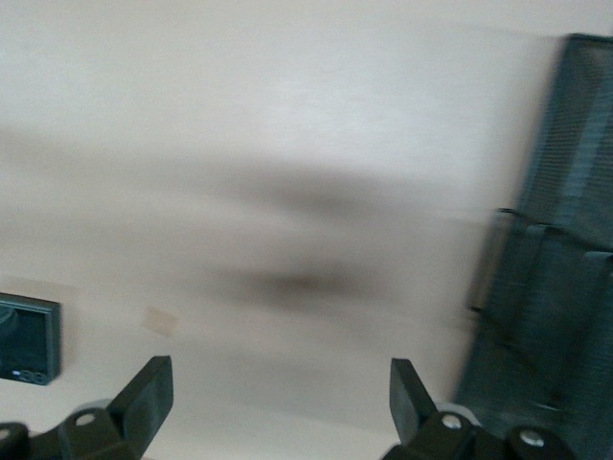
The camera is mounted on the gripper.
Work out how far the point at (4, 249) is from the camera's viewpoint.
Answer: That's 34.8 cm.
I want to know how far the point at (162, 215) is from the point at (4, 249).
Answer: Close to 16.3 cm.
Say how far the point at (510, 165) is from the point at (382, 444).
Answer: About 28.5 cm, straight-line.
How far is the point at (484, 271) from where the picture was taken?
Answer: It's 31.7 cm away.
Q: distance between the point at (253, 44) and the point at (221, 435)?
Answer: That's roughly 36.7 cm.
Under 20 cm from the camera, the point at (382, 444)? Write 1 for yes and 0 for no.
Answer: 0
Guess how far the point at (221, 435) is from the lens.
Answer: Close to 37.3 cm.
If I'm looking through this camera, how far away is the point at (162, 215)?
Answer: 32.9 cm from the camera.
